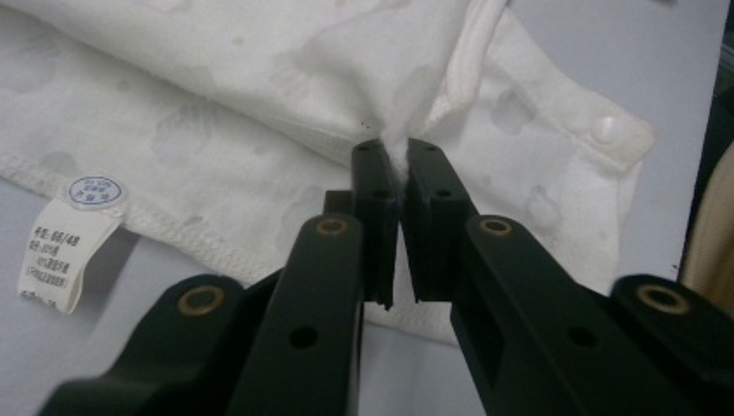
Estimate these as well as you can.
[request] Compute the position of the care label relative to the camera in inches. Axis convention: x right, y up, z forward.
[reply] (-3.0, -0.4, 3.8)
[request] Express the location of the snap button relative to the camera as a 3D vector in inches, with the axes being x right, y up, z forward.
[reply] (3.3, 1.1, 5.2)
